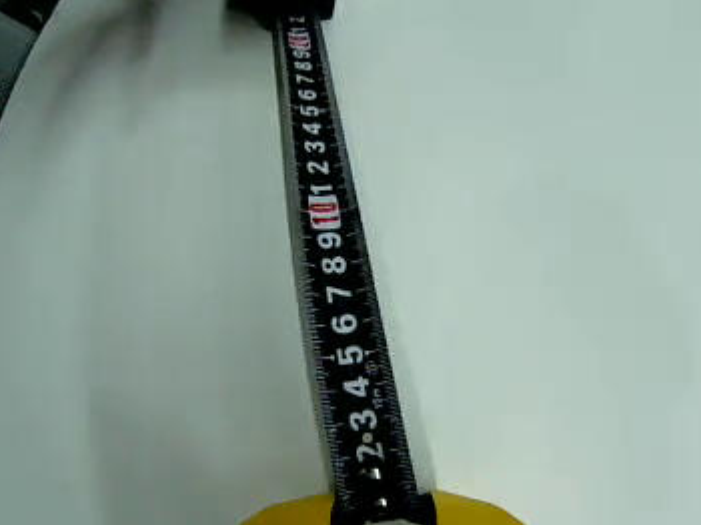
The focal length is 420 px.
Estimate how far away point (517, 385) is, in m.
0.137
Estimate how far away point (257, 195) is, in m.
0.159
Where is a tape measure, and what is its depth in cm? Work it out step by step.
Pixel: (353, 385)
Edges: (298, 278), (369, 266)
Size in the image = sqrt((369 - 298)^2 + (278 - 266)^2) = 72 px
True size ≈ 2.2 cm
Distance = focal length * true size / size in the image = 420 * 2.2 / 72 = 12.8 cm
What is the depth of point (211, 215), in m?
0.157
